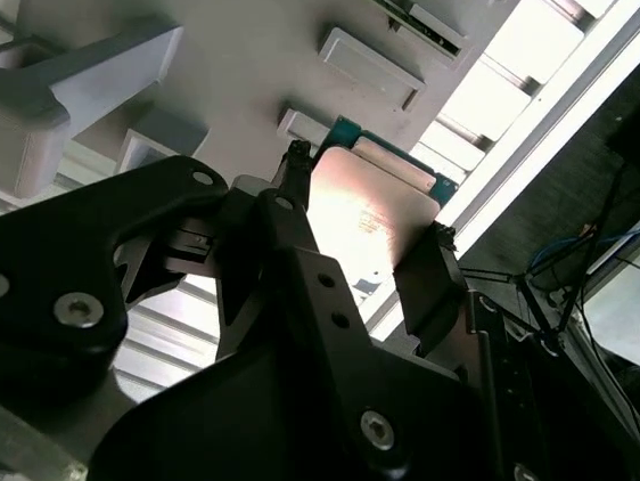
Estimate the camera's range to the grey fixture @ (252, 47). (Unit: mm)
approx. 239mm

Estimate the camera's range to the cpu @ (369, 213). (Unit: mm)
approx. 148mm

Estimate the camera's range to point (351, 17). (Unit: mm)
approx. 229mm

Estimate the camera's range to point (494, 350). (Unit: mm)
approx. 94mm

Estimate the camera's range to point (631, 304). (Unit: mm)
approx. 1237mm

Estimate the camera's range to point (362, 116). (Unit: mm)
approx. 256mm

